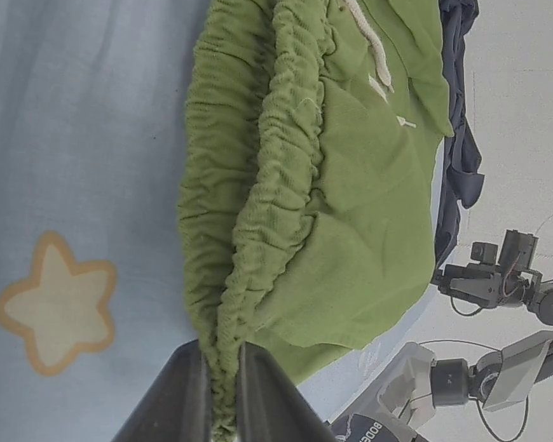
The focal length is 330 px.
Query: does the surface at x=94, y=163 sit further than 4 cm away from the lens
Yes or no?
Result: yes
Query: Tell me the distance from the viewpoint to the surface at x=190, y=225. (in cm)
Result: roughly 9.1 cm
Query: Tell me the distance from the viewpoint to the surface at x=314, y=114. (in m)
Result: roughly 0.096 m
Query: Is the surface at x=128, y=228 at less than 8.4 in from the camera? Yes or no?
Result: yes
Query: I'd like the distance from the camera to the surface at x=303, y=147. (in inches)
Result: roughly 3.7 in
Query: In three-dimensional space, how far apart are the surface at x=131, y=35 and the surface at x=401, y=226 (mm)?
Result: roughly 127 mm
